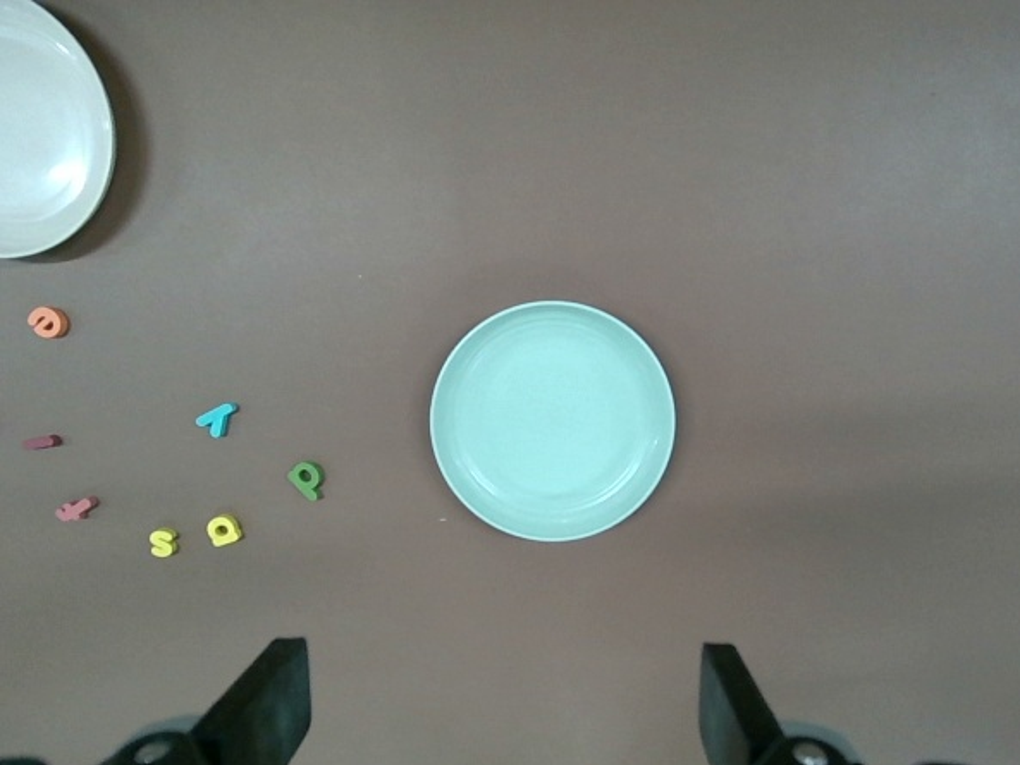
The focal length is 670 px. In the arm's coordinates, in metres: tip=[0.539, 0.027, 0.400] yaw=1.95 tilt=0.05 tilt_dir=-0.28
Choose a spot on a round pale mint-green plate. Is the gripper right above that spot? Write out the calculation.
Round pale mint-green plate: pixel (553, 416)
Where the gripper would land: (552, 411)
Error right in the picture: about 0.000 m
Error up in the picture: about -0.005 m
Picture right, in the arm's axes = (cos(yaw), sin(yaw)) = (cos(1.95), sin(1.95)) = (-0.370, 0.929)
Picture up, in the arm's axes = (-sin(yaw), cos(yaw)) = (-0.929, -0.370)
Move = error right * picture right + error up * picture up = 0.000 * (-0.370, 0.929) + (-0.005) * (-0.929, -0.370) = (0.005, 0.002) m
Goal = tip + move = (0.539, 0.027) + (0.005, 0.002) = (0.544, 0.029) m
Length of the move = sqrt(0.005^2 + 0.002^2) = 0.005 m
Lined up (within 0.02 m)? 0.005 < 0.02, so yes
